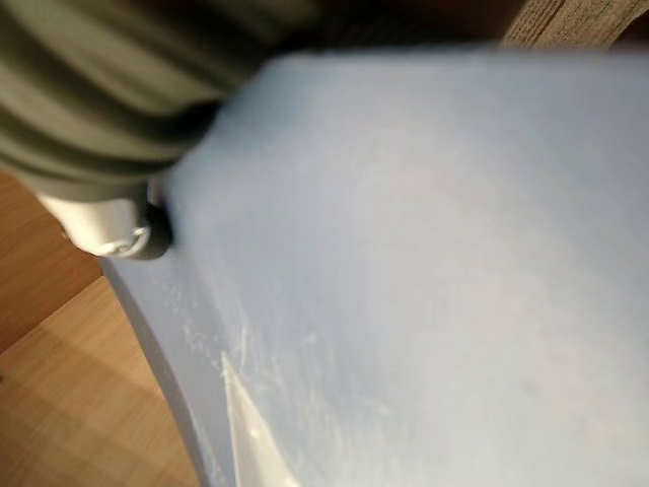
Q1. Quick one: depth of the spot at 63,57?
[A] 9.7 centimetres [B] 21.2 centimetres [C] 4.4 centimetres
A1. C

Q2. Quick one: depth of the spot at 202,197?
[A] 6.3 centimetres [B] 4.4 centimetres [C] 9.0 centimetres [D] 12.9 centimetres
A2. C

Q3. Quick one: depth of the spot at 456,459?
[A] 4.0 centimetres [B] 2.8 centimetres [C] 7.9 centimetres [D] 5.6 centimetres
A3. D

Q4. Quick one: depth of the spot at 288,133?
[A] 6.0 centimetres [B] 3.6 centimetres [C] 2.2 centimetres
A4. A

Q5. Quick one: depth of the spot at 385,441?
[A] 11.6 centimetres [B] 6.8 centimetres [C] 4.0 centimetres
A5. B

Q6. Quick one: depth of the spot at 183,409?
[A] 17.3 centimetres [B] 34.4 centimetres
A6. A

